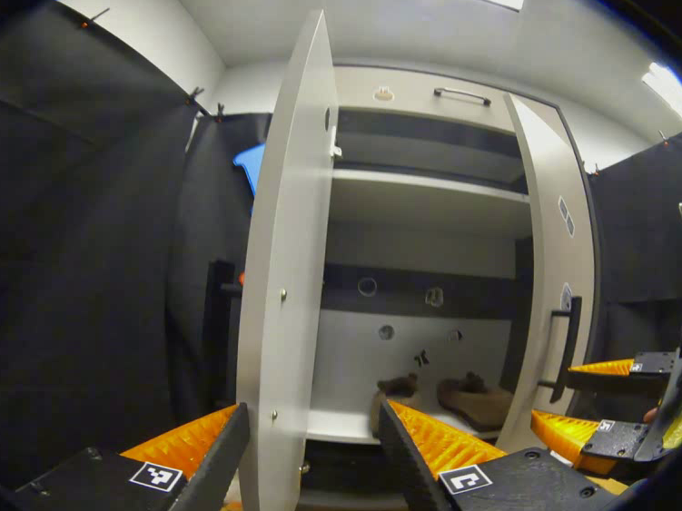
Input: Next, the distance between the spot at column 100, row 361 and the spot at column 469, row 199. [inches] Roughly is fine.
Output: 38 inches.
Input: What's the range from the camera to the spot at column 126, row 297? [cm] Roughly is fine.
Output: 61 centimeters.
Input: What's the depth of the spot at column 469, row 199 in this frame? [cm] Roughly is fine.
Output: 44 centimeters.
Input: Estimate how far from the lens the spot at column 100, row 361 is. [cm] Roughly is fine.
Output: 52 centimeters.
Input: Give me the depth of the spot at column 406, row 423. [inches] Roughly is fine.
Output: 4 inches.
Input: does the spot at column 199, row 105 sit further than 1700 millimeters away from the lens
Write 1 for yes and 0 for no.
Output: 0
